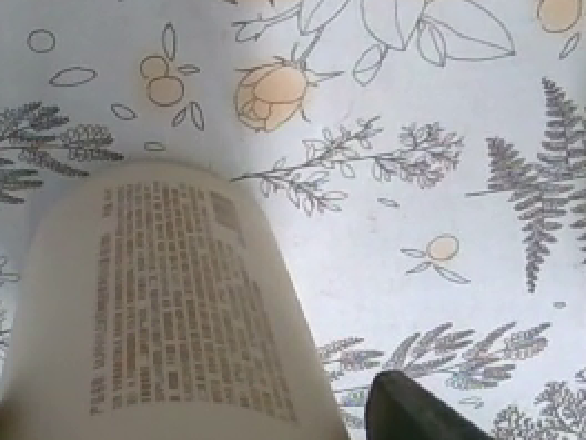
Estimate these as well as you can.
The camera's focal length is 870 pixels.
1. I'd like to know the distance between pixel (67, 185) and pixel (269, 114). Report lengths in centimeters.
5.5 centimeters.
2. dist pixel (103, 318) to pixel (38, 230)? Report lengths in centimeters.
8.3 centimeters.
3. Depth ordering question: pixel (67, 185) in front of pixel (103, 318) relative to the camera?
Nope.
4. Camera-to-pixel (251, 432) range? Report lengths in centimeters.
11.3 centimeters.
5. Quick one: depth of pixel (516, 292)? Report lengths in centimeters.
25.3 centimeters.
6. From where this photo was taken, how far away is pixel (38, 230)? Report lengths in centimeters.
21.6 centimeters.
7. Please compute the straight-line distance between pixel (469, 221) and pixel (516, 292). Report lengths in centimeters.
2.8 centimeters.
